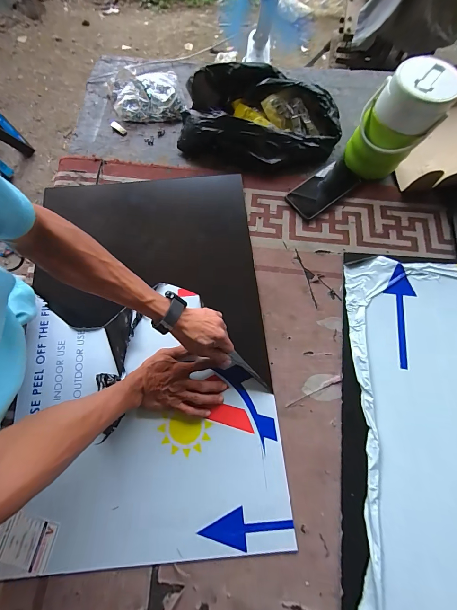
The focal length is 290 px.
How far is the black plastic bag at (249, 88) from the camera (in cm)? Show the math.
Opposite edges: (182, 117), (339, 117)
Real span ≈ 36.4 cm
Span in the image = 339 - 182 = 157 px
Distance from the camera = focal length * real span / span in the image = 290 * 36.4 / 157 = 67.2 cm
